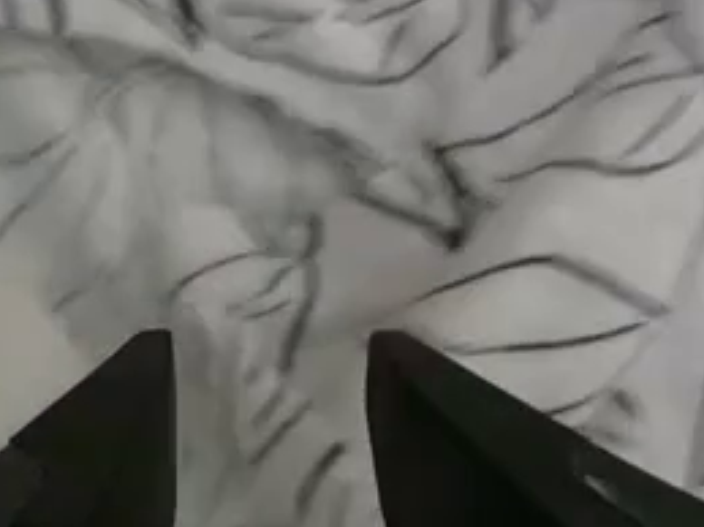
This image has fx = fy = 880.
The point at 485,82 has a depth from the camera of 17cm.
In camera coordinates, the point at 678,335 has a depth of 18cm.
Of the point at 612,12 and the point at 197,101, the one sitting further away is the point at 612,12.
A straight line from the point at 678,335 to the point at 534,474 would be 12cm long.
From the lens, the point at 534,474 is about 7cm away.
